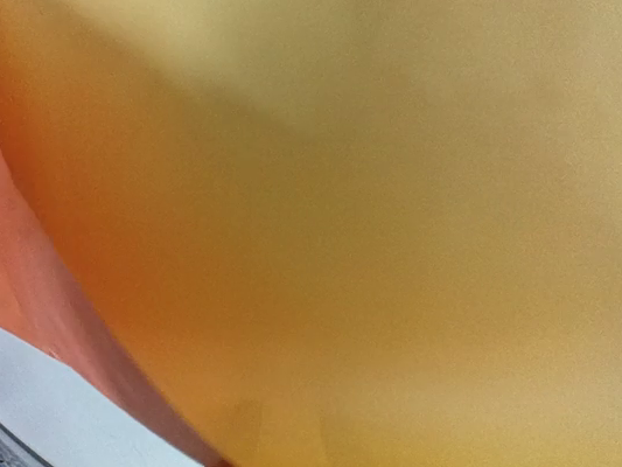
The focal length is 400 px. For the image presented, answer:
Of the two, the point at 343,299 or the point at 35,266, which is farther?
the point at 35,266

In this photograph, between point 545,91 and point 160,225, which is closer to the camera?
point 545,91

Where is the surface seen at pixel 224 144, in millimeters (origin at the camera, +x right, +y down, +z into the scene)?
(-18, -18, 80)

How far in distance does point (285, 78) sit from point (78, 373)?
15.4 centimetres

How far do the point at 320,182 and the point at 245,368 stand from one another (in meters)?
0.057

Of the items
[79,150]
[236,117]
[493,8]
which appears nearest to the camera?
[493,8]

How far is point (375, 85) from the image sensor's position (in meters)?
0.065

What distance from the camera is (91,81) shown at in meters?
0.087

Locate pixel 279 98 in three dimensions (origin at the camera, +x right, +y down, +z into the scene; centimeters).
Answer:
(-0.6, -2.5, 7.2)

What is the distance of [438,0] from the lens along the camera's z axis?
55 mm

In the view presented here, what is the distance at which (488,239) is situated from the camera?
6.8 centimetres

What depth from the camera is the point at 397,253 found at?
7.5 cm

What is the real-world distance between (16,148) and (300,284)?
0.110 m

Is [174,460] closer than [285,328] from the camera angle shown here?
No

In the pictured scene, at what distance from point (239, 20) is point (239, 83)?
0.013 m

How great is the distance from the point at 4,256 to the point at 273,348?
13.9cm

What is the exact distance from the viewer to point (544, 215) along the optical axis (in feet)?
0.203

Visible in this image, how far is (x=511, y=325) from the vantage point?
71mm

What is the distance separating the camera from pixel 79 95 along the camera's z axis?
0.091 metres

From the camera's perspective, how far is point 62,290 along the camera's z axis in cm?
12.9

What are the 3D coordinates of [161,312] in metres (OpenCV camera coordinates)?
(-0.043, 0.023, 0.108)

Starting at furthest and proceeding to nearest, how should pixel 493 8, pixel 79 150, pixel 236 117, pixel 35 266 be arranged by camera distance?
pixel 35 266 > pixel 79 150 > pixel 236 117 > pixel 493 8

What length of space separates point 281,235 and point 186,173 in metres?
0.026
